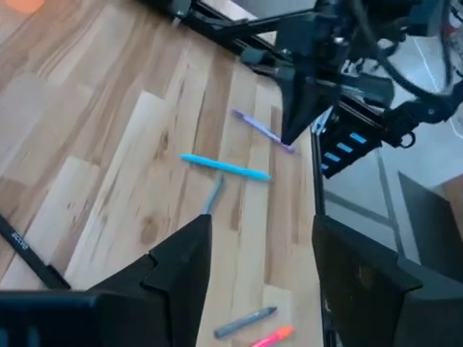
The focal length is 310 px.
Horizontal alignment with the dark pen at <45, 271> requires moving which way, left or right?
Left.

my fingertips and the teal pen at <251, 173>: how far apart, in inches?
Around 14.3 in.

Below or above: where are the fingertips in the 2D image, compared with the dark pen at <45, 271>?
Above.

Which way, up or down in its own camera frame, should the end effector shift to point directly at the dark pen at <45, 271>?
Down.

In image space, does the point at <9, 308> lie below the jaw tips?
Yes.

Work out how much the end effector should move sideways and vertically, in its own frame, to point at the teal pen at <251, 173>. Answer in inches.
0.3 in to the right, then 4.0 in down.

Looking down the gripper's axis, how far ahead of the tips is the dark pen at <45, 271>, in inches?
Around 5.3 in.

